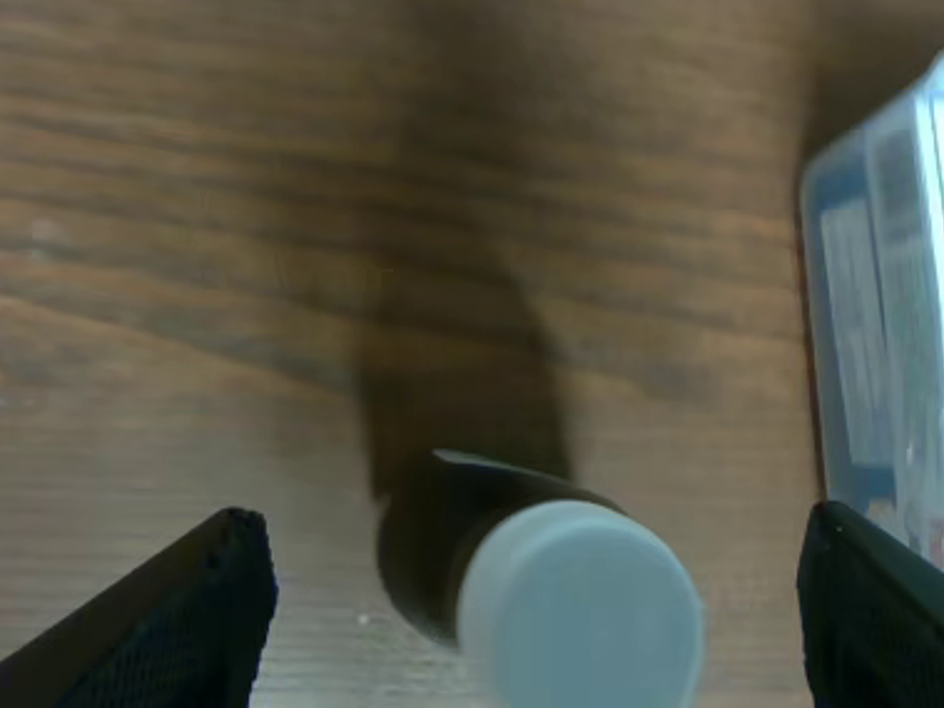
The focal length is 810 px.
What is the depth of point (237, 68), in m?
0.222
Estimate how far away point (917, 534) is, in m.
0.187
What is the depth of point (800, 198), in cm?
24.4
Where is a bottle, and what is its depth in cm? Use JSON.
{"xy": [529, 574], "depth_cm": 10.1}
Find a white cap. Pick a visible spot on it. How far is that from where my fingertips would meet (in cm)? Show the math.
Where the fingertips would meet: at (508, 548), depth ≈ 9.5 cm
White cap: at (579, 617), depth ≈ 10.1 cm
Ahead = object depth - fingertip depth = 10.1 - 9.5 = 0.6 cm
Right of the fingertips ≈ 0.9 cm
Down from the fingertips ≈ 1.1 cm
Total distance = sqrt(ahead^2 + right^2 + down^2) = sqrt(0.6^2 + 0.9^2 + 1.1^2) = 1.5 cm
